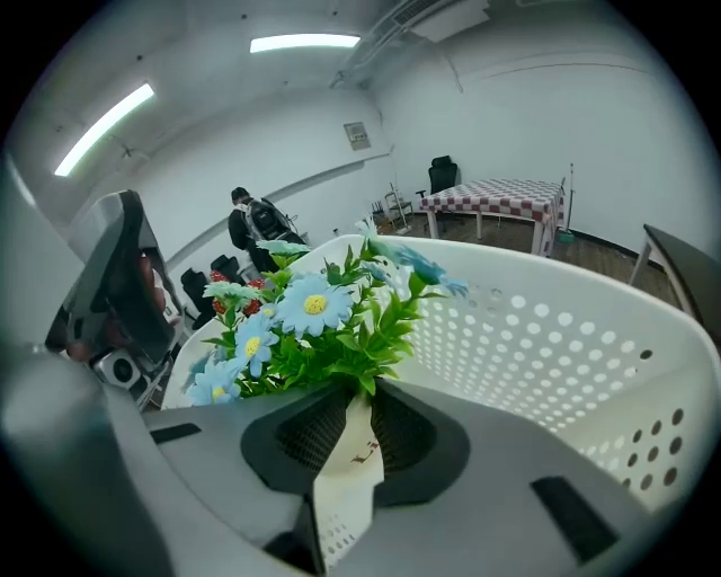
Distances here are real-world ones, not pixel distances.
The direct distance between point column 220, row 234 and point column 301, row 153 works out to 1.9 m.
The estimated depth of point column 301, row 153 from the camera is 2.3 m.
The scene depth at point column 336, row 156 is 2.6 m.
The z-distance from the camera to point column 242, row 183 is 2.1 m.
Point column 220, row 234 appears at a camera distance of 2.2 m.
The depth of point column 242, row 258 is 2.5 m.
